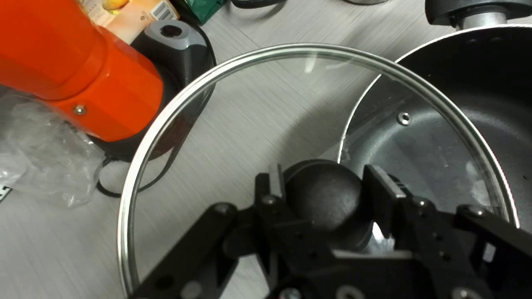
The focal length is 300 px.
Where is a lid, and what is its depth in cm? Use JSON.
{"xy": [291, 86], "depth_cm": 36.8}
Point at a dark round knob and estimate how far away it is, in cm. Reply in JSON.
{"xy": [324, 185], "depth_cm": 16.0}
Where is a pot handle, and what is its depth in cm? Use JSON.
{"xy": [460, 13], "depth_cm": 25.2}
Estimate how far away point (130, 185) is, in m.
0.205
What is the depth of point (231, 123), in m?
0.361
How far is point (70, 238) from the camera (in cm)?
35.5
